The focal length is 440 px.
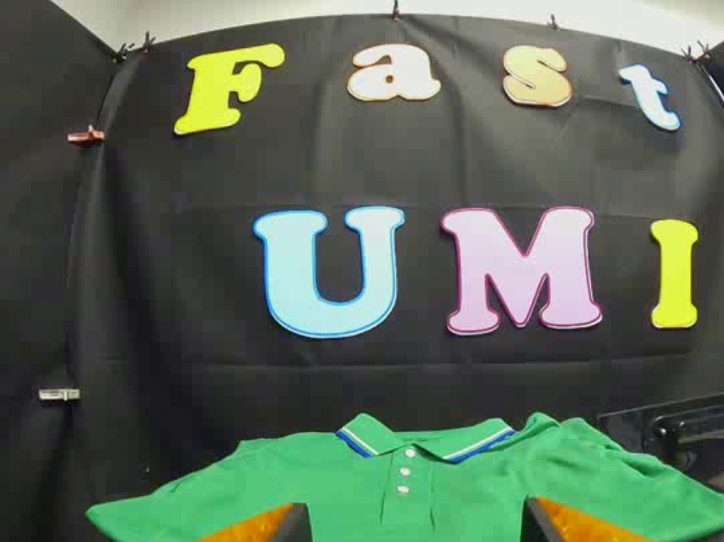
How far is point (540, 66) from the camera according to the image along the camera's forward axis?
1.009 metres

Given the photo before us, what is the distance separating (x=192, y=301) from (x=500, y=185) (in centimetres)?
75.7

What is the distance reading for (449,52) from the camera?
1028 mm

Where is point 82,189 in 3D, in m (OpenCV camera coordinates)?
(-0.727, -0.267, 0.958)

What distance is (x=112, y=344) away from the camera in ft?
3.044

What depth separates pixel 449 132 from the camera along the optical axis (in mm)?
987

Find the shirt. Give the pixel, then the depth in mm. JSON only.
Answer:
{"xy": [414, 505], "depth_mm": 261}

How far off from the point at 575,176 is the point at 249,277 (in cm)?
80.1

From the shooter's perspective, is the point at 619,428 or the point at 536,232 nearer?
the point at 619,428

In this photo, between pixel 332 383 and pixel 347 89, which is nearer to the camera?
pixel 332 383

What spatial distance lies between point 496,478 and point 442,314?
639 mm

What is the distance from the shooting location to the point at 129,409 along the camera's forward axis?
36.00 inches

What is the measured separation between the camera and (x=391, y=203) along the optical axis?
3.173 ft

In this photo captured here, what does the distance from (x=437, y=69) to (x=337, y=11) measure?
1.284 ft

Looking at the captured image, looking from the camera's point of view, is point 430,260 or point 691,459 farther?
point 430,260

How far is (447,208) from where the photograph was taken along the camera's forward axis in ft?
3.148

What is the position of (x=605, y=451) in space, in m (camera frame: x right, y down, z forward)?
(0.201, 0.168, 0.296)

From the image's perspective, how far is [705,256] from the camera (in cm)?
87.7
